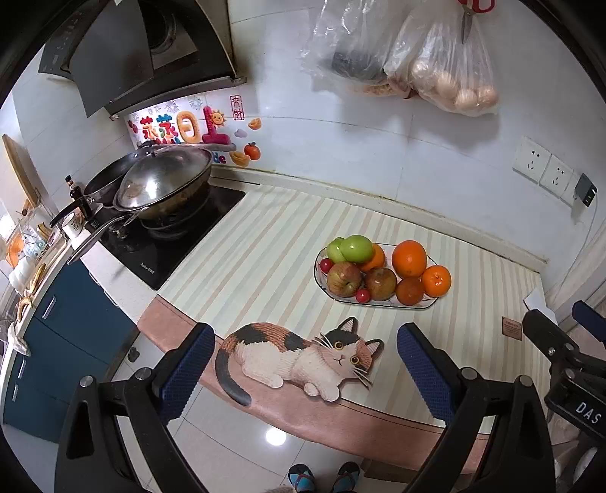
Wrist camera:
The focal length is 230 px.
the spot at x=327, y=355 depth from viewpoint ... 38 centimetres
the spot at x=474, y=149 depth (from camera) ... 37 centimetres
the spot at x=212, y=295 rearward offset from the spot at x=408, y=76 ... 20 centimetres
the spot at x=338, y=111 distance from viewpoint ... 47 centimetres
the spot at x=377, y=212 distance from viewpoint ... 62 centimetres
